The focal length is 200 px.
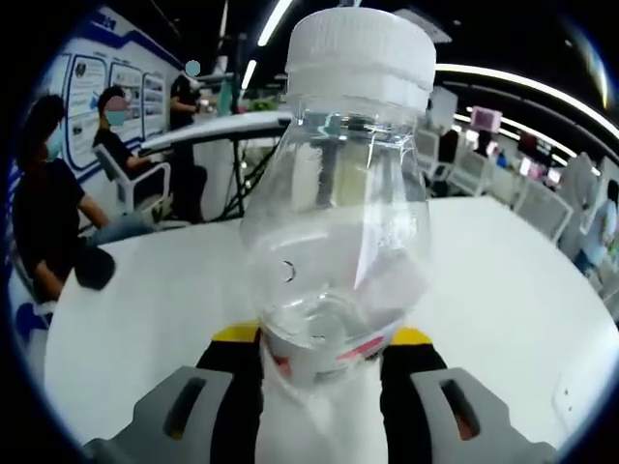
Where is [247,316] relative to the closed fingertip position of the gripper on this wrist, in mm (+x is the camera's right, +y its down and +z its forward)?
(-75, 16, 36)

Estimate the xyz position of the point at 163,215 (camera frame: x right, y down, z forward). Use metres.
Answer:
(-1.146, -0.158, 1.193)

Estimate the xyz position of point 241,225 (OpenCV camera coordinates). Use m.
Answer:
(-0.111, -0.015, 0.278)

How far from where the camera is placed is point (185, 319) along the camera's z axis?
0.15 metres

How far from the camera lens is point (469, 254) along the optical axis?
0.26 m

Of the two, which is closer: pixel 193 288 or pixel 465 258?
pixel 193 288

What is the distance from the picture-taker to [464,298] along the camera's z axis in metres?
0.19

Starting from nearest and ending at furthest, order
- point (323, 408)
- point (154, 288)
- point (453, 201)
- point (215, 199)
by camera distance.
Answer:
1. point (323, 408)
2. point (154, 288)
3. point (453, 201)
4. point (215, 199)

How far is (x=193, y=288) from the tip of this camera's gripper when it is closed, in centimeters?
15.0

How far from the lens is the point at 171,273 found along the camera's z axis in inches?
7.48

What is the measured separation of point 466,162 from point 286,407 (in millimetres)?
2625

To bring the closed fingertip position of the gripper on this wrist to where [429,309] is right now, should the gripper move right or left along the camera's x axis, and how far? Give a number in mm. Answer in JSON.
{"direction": "right", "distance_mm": 104}

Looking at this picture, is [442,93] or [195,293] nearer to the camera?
[195,293]

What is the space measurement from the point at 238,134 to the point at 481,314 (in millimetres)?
367

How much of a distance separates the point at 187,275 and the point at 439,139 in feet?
8.56

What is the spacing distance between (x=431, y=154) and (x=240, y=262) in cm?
251.0

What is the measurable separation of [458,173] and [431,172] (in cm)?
35.9

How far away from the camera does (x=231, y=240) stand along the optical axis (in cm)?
25.2

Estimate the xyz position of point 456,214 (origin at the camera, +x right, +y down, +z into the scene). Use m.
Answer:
(0.311, -0.051, 0.390)

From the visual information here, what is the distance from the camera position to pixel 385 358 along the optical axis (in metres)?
0.07

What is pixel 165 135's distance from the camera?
19.5 centimetres

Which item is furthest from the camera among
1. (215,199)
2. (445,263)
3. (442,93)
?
(442,93)

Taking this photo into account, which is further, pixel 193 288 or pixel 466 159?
pixel 466 159

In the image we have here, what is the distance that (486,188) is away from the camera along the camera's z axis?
1783 mm

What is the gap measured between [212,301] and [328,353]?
0.496 ft

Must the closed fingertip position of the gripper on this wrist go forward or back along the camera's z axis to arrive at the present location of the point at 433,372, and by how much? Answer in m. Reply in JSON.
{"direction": "back", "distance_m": 0.072}

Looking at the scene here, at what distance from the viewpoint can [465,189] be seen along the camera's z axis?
189.8cm
